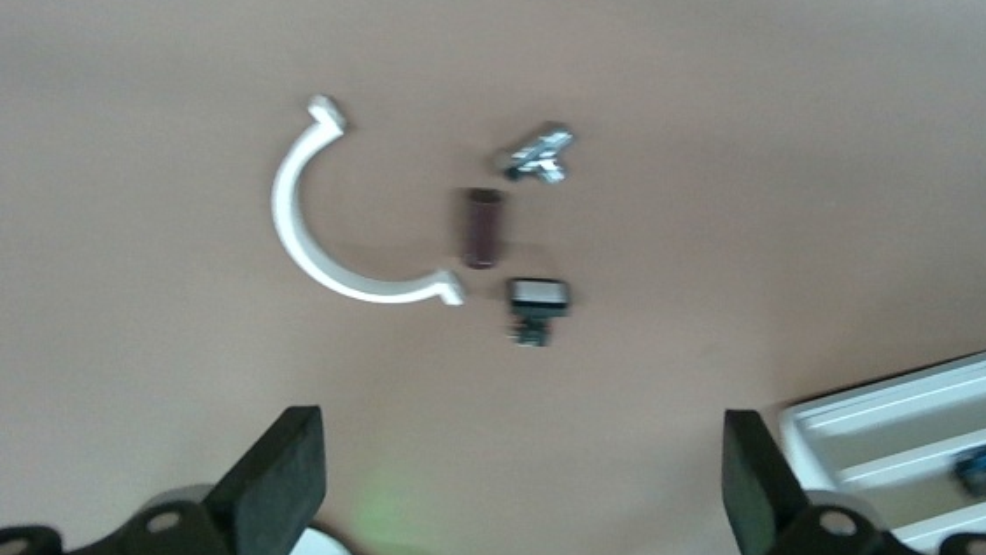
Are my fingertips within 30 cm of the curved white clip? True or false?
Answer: False
